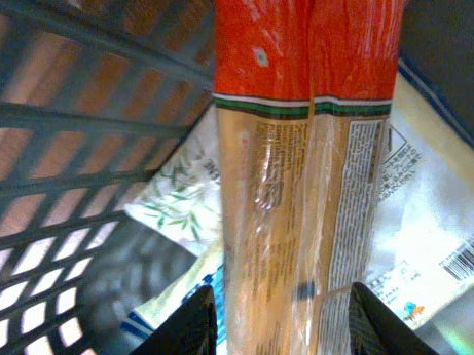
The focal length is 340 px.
Q1. Suppose the barcode @ <468, 258> gets flicked horizontally so it leaves the picture as soon as possible. Does it go left or right?
A1. Right

Q2. With 12 o'clock as straight ahead, which is closer to the direction of the barcode @ <468, 258> for a viewer in front of the camera looking back at it: 3 o'clock or 9 o'clock?
A2. 9 o'clock

